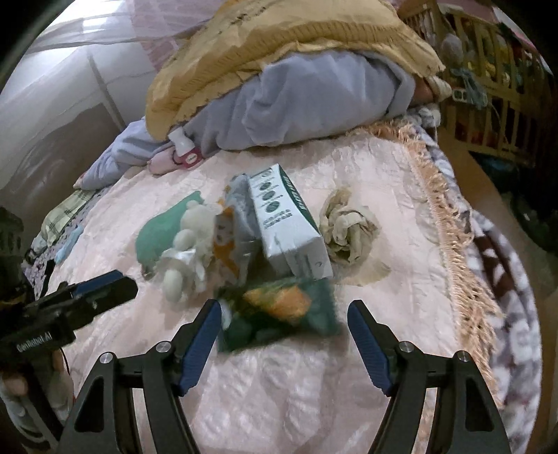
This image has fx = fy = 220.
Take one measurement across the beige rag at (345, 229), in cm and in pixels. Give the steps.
Physical size ≈ 4.7 cm
Endpoints: (323, 206), (369, 253)
Apparent size = √((369 − 323)² + (253 − 206)²) = 66 px
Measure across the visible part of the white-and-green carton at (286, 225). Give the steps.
Physical size ≈ 3.5 cm
Endpoints: (261, 232), (312, 218)
Apparent size = √((312 − 261)² + (232 − 218)²) = 53 px
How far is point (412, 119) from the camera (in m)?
0.230
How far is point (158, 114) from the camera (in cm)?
40.1
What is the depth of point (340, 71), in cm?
20.5
